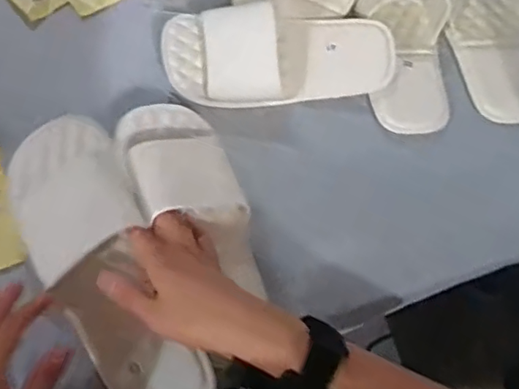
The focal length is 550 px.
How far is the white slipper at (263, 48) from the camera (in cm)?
55.6
